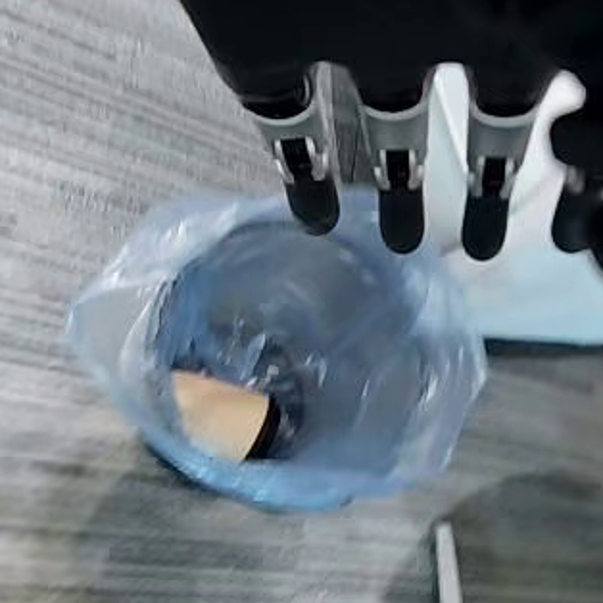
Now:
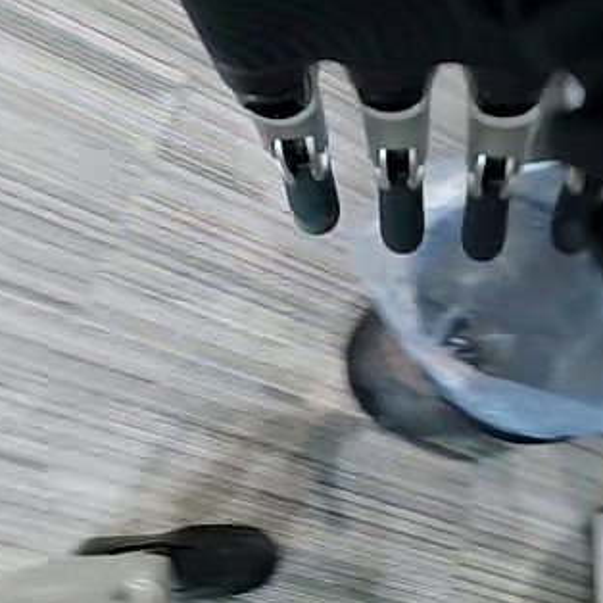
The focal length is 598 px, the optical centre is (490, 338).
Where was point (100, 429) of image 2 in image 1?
out of view
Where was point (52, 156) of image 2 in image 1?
out of view
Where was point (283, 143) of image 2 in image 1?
on the gripper
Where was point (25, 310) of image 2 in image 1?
out of view
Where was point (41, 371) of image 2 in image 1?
out of view
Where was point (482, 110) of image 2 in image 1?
on the gripper
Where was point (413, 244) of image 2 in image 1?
on the gripper
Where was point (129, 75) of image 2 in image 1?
out of view
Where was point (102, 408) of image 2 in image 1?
out of view
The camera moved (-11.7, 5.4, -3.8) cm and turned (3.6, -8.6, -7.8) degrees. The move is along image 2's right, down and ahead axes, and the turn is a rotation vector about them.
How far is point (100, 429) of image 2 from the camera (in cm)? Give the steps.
Same point in image 1: out of view, so can't triangulate
Depth ≈ 53.1 cm
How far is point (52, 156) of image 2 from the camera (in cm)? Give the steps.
Same point in image 1: out of view, so can't triangulate
Depth ≈ 55.1 cm
